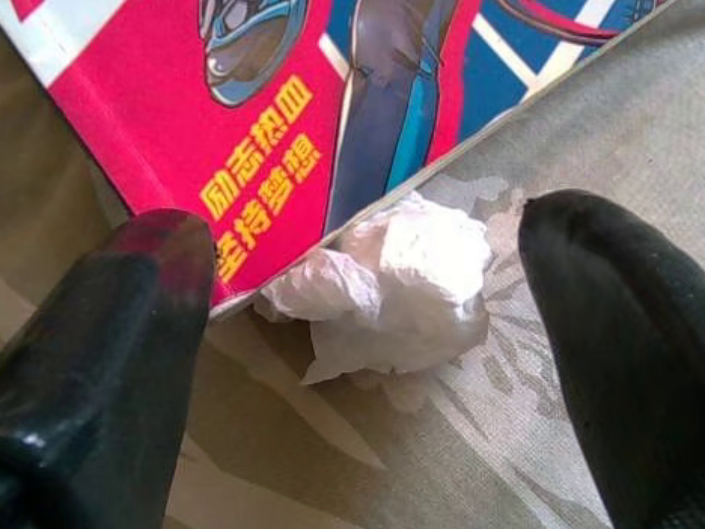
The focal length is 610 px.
Prompt: Is the camera more than 20 cm away from the surface at <327, 56>? Return a boolean.
Response: false

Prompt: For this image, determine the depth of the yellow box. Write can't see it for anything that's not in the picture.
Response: can't see it

